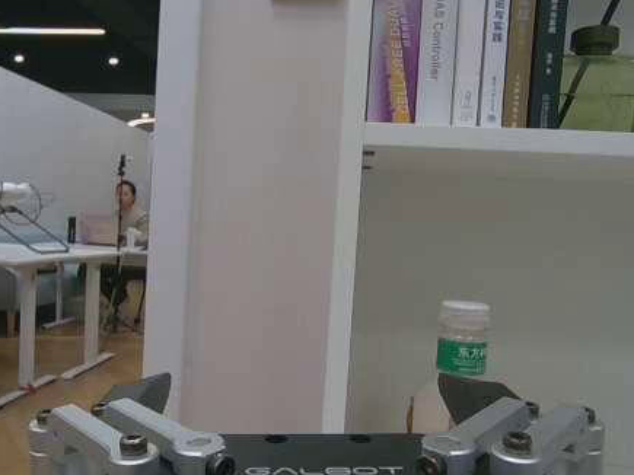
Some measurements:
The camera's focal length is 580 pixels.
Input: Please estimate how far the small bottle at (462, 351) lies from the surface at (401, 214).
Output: 0.253m
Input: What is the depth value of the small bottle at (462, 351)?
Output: 0.474m
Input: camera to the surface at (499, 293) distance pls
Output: 0.691m
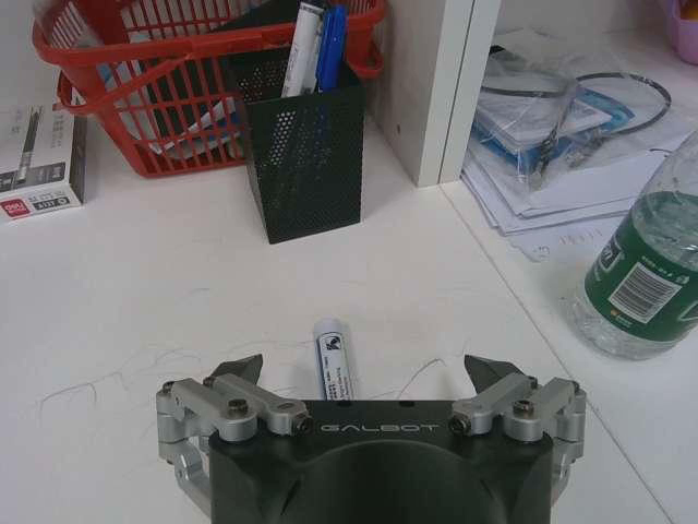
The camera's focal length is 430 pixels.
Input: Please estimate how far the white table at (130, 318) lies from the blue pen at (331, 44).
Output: 0.215m
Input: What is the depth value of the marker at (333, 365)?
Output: 0.231m
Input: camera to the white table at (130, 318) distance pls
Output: 0.271m
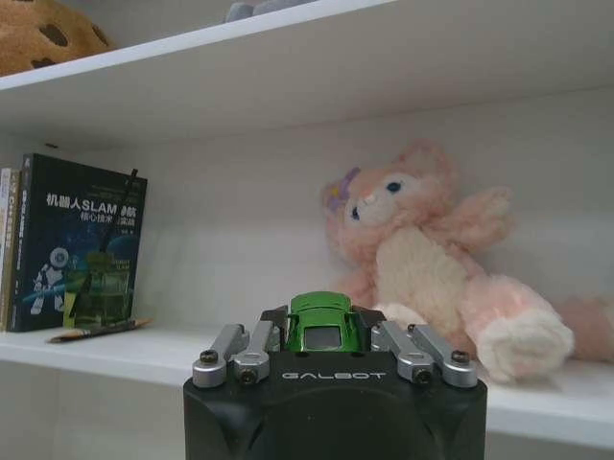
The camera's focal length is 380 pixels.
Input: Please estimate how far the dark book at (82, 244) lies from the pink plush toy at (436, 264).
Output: 0.538m
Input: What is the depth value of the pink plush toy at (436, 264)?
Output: 0.404m
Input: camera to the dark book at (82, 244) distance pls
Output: 0.599m
